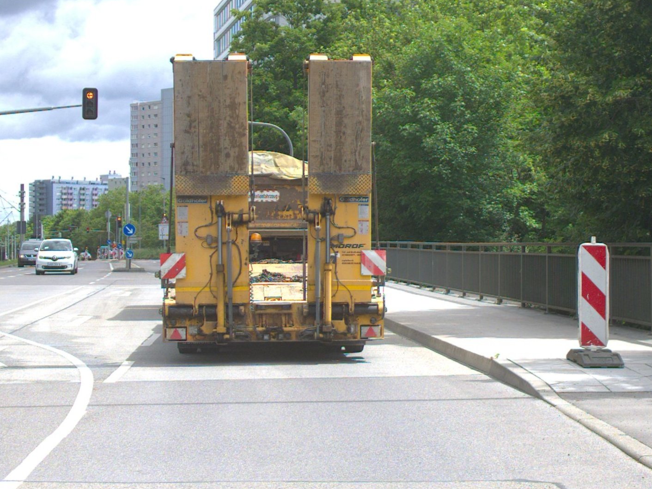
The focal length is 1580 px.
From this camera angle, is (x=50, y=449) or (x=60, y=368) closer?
(x=50, y=449)

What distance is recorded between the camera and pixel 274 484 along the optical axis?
31.4 feet

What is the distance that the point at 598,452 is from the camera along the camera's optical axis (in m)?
10.9

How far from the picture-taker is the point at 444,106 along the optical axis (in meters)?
52.4

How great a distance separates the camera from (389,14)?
231 ft

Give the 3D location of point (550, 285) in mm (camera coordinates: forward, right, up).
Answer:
(27978, 3954, -727)

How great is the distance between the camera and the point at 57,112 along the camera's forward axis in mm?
52929

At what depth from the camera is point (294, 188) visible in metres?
28.8

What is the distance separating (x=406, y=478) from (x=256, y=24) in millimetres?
65415

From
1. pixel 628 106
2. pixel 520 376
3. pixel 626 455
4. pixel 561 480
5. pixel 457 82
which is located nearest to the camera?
pixel 561 480

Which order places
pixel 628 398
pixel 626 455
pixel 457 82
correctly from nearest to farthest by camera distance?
pixel 626 455, pixel 628 398, pixel 457 82

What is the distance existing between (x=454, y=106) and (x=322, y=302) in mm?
36197

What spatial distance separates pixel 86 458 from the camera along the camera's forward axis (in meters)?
10.6

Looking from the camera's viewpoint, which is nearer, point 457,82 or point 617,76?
point 617,76

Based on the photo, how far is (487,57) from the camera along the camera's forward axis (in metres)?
53.5

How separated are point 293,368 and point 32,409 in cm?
490

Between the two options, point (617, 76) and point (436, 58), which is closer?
point (617, 76)

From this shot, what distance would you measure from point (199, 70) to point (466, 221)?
37194 millimetres

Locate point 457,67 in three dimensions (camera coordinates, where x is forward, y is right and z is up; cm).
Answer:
(5470, 455, 606)

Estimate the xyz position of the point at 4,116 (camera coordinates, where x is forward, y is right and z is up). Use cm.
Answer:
(5251, -1067, 423)

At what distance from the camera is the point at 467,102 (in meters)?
53.3

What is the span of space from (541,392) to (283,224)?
14776mm

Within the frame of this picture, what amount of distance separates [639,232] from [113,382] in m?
10.4
